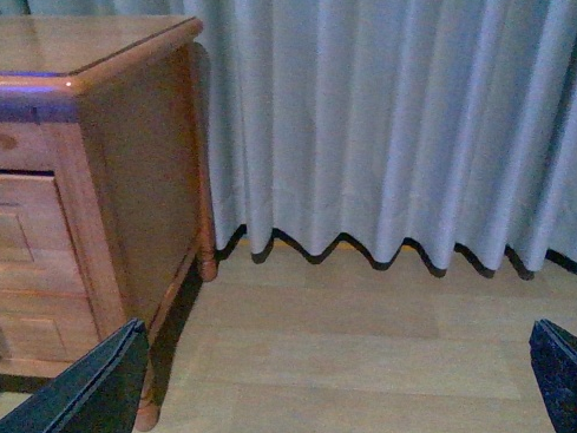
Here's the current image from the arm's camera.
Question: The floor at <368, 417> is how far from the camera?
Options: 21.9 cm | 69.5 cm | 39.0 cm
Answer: 69.5 cm

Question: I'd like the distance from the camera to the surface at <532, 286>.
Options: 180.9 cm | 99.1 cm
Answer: 99.1 cm

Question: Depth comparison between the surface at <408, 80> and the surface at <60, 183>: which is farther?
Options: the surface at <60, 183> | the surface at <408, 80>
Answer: the surface at <408, 80>

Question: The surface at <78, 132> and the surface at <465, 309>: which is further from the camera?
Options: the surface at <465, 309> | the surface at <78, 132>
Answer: the surface at <465, 309>

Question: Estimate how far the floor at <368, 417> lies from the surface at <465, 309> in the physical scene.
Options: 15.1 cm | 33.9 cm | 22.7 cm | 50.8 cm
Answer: 33.9 cm

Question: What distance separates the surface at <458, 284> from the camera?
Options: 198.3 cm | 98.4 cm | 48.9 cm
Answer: 98.4 cm

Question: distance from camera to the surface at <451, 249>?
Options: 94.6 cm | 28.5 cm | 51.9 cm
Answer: 94.6 cm

